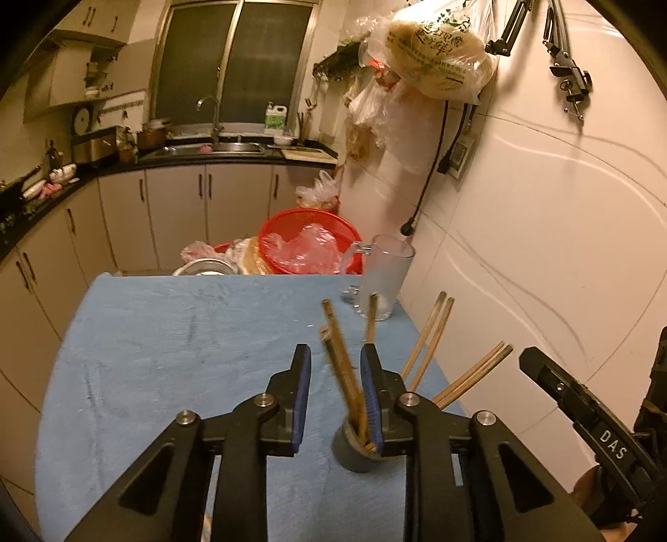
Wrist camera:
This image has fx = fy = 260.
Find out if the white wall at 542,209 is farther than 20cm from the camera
Yes
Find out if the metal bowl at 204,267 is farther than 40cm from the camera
Yes
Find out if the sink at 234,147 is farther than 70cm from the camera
Yes
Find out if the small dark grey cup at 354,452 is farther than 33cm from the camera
No
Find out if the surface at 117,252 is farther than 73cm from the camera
Yes
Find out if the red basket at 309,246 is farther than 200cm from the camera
No
